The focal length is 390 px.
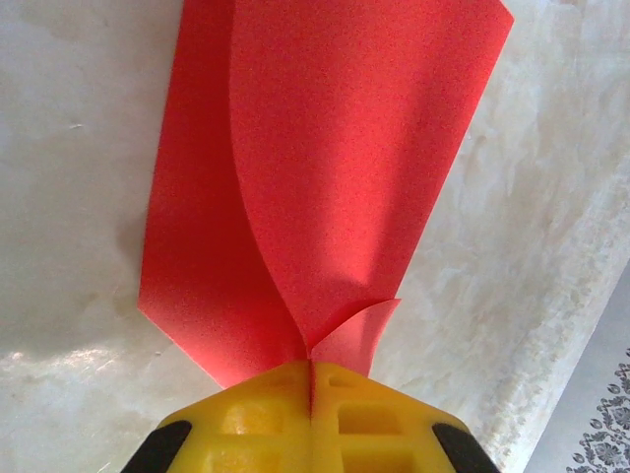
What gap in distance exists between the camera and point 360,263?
0.138m

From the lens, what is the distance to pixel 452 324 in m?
0.218

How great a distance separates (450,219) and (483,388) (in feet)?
0.622

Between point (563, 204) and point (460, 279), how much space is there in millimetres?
130

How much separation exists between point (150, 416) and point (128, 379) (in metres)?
0.016

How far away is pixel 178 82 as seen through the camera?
0.082 m

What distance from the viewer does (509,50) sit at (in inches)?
6.34

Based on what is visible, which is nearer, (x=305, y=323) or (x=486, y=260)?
(x=305, y=323)

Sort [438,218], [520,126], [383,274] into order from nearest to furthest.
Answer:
[383,274]
[438,218]
[520,126]

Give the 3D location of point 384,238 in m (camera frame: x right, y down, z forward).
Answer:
(0.028, 0.000, 0.142)

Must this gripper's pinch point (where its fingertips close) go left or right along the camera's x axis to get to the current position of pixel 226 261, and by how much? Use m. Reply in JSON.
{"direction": "left", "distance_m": 0.022}

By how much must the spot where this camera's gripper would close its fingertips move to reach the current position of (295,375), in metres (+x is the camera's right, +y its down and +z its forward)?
(-0.003, -0.006, -0.012)

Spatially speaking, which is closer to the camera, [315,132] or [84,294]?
[84,294]

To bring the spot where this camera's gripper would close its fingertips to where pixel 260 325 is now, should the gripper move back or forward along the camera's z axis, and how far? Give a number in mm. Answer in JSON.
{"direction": "forward", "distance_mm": 20}

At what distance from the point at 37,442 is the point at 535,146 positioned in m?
0.243

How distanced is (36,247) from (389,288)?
4.65 inches

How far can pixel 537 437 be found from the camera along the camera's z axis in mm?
543

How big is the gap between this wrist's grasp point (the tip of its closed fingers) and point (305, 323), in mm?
36

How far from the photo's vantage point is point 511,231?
227 mm

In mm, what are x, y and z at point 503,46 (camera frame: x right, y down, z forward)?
(79, -78, 156)

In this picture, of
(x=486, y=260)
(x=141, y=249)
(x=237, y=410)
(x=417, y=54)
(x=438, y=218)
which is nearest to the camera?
(x=237, y=410)

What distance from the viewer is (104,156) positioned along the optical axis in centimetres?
7.9

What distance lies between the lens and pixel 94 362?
92 mm

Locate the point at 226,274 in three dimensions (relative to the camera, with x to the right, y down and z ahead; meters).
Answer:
(-0.022, 0.009, 0.103)

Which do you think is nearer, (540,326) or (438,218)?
(438,218)

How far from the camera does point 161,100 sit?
8.2 centimetres
